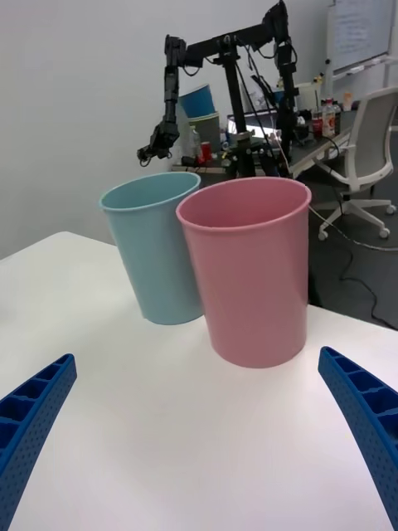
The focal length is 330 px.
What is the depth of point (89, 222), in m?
1.74
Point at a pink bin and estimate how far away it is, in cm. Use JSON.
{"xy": [249, 274], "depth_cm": 36.7}
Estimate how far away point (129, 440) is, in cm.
39.6
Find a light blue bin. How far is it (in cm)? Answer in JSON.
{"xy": [157, 250], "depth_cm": 48.6}
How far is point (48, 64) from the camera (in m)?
1.42
